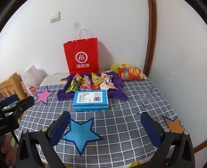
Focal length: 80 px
How far does the blue box at pixel [91, 100] sit from the red paper bag at pixel [81, 57]?
Answer:
Straight line: 32.3 cm.
What's the straight distance from the spot at pixel [144, 67] over to the purple cloth tray at pixel [61, 95]?
Answer:
About 78.2 cm, straight-line.
Which has the larger distance to the camera, the red paper bag at pixel [81, 57] or the purple cloth tray at pixel [61, 95]?
Answer:
The red paper bag is the farther one.
which one is more distant the spot at pixel [38, 98] or the blue box at pixel [91, 100]
Answer:
The spot at pixel [38, 98] is further.
Is the distance from the camera to the spot at pixel [158, 61] smaller than the distance from the camera to the spot at pixel [57, 74]?
Answer:
Yes.
How far from the camera would you say the spot at pixel [128, 36] is?
Answer:
58.1 cm, roughly.
In this picture, how far from the camera is the spot at pixel [146, 61]?
Answer:
It's about 71.6 cm away.
